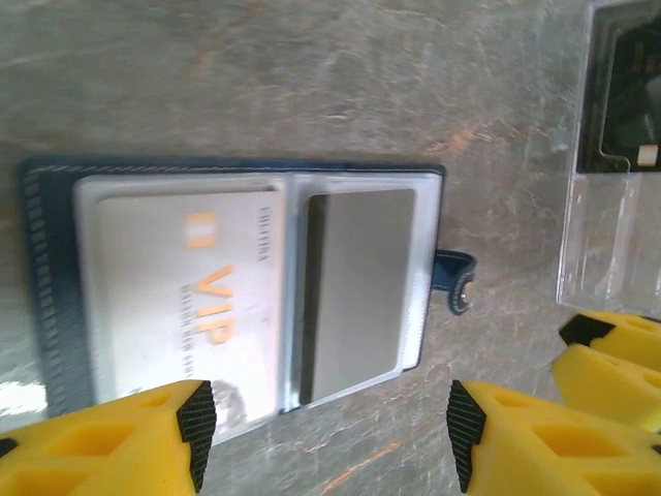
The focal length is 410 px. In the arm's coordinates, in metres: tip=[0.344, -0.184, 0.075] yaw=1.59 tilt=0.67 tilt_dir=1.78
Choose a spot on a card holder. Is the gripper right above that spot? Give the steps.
Card holder: at (276, 279)
Going straight down, the gripper lands at: (231, 314)
Offset right in the image ~ 0.017 m
Offset up in the image ~ 0.008 m
Image right, in the arm's axes = (cos(yaw), sin(yaw)) = (cos(1.59), sin(1.59)) = (-0.019, 1.000)
Image up, in the arm's axes = (-sin(yaw), cos(yaw)) = (-1.000, -0.019)
Move = offset right * image right + offset up * image up = 0.017 * (-0.019, 1.000) + 0.008 * (-1.000, -0.019) = (-0.008, 0.017) m
Target = tip + move = (0.344, -0.184) + (-0.008, 0.017) = (0.336, -0.167) m
Length of the move = sqrt((-0.008)**2 + 0.017**2) = 0.019 m
Lined up (within 0.02 m)? 0.019 < 0.02, so yes
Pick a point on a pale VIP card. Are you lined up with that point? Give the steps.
Pale VIP card: at (187, 266)
Going straight down, the gripper lands at: (231, 314)
Offset right in the image ~ -0.012 m
Offset up in the image ~ 0.020 m
Image right, in the arm's axes = (cos(yaw), sin(yaw)) = (cos(1.59), sin(1.59)) = (-0.019, 1.000)
Image up, in the arm's axes = (-sin(yaw), cos(yaw)) = (-1.000, -0.019)
Move = offset right * image right + offset up * image up = -0.012 * (-0.019, 1.000) + 0.020 * (-1.000, -0.019) = (-0.020, -0.012) m
Target = tip + move = (0.344, -0.184) + (-0.020, -0.012) = (0.324, -0.196) m
Length of the move = sqrt((-0.020)**2 + (-0.012)**2) = 0.023 m
Lined up (within 0.02 m)? 0.023 >= 0.02, so no
